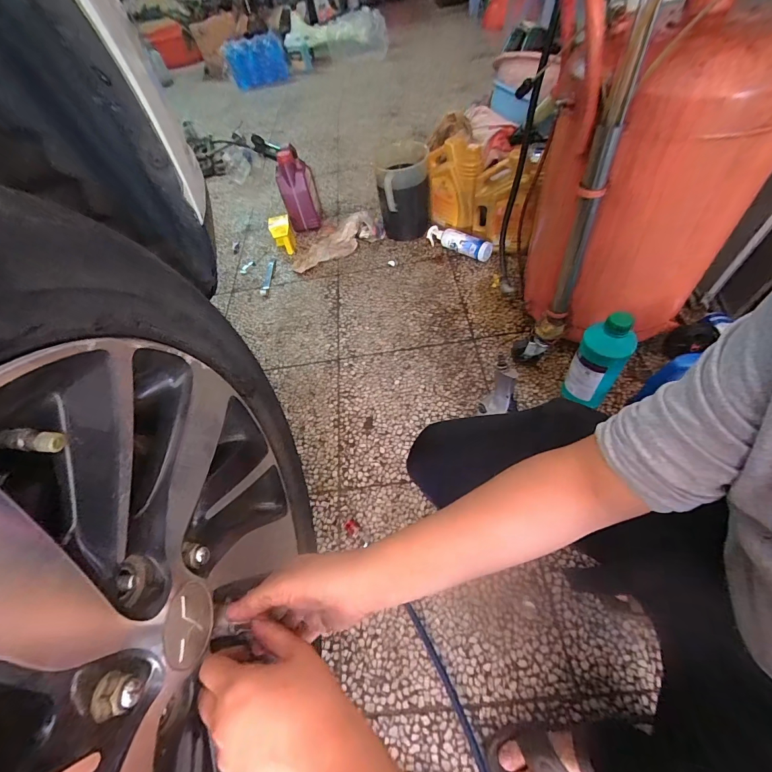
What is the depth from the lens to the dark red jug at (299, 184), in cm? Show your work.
Edges: (284, 148), (312, 231)
Physical span across the view ~ 33.1 cm
Span in pixels = sqrt((312 - 284)**2 + (231 - 148)**2) = 88 px
Focal length ~ 370 px
Depth = focal length * physical span / span in pixels = 370 * 33.1 / 88 = 139.2 cm
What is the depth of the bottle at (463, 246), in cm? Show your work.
Edges: (426, 232), (491, 253)
Physical span across the view ~ 23.5 cm
Span in pixels = sqrt((491 - 426)**2 + (253 - 232)**2) = 68 px
Depth = focal length * physical span / span in pixels = 370 * 23.5 / 68 = 127.9 cm
